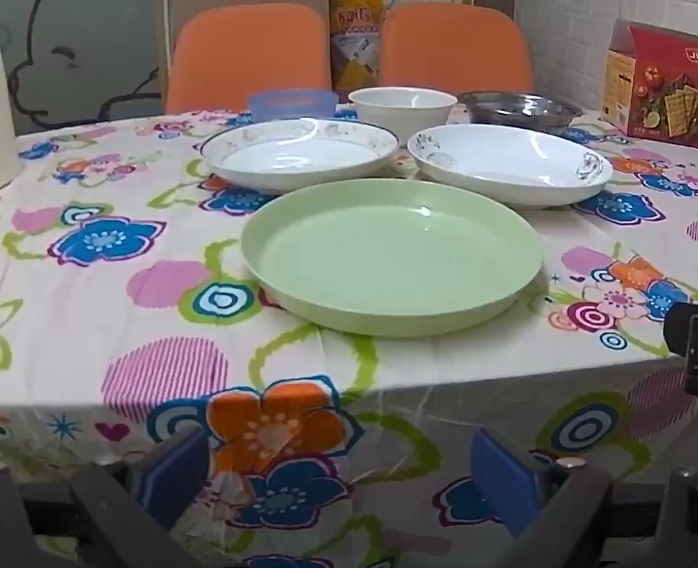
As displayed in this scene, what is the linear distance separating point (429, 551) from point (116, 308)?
24.0 cm

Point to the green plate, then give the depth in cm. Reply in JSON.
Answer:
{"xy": [392, 256], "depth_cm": 33.9}

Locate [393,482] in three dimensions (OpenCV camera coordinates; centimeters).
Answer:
(2.3, 10.3, 26.4)

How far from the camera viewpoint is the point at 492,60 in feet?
3.754

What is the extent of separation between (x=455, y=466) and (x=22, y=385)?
226 millimetres

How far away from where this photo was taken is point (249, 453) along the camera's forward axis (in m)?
0.241

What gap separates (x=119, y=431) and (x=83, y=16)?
1.700 meters

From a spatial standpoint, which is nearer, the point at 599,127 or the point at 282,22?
the point at 599,127

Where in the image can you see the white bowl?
(403, 107)

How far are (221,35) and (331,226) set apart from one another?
0.909 m

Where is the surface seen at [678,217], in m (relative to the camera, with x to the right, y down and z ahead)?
(0.294, -0.062, 0.412)

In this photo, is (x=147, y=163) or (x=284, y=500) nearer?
(x=284, y=500)

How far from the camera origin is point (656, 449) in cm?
28.5

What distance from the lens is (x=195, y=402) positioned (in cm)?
22.7

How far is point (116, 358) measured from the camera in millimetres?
249

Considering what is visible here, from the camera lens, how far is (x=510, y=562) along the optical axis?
0.214ft

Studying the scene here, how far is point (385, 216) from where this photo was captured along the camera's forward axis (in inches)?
15.50

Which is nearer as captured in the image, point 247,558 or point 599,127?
point 247,558

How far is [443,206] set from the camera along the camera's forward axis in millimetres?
391
